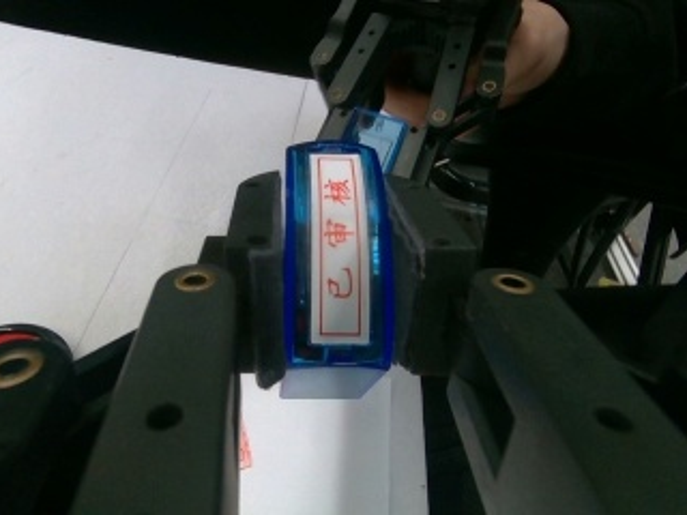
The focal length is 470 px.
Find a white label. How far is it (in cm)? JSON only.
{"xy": [338, 277], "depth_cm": 9.7}
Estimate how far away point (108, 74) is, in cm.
46.3
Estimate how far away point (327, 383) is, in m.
0.105
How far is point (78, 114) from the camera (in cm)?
41.1
